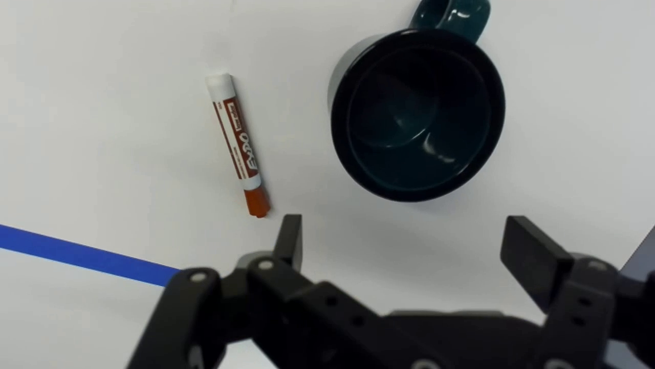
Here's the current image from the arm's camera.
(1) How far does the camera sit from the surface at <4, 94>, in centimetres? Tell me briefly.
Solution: Looking through the camera, the surface at <4, 94> is about 27.8 centimetres away.
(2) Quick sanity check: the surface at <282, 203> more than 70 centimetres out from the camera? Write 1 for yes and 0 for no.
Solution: 0
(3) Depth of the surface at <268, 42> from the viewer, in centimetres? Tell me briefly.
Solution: The camera is separated from the surface at <268, 42> by 27.7 centimetres.
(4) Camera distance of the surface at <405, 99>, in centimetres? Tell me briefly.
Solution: The surface at <405, 99> lies at roughly 29.5 centimetres from the camera.
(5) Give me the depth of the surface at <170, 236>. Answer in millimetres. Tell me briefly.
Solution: The camera is separated from the surface at <170, 236> by 334 millimetres.
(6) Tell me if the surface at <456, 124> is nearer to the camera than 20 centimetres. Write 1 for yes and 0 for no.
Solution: 0
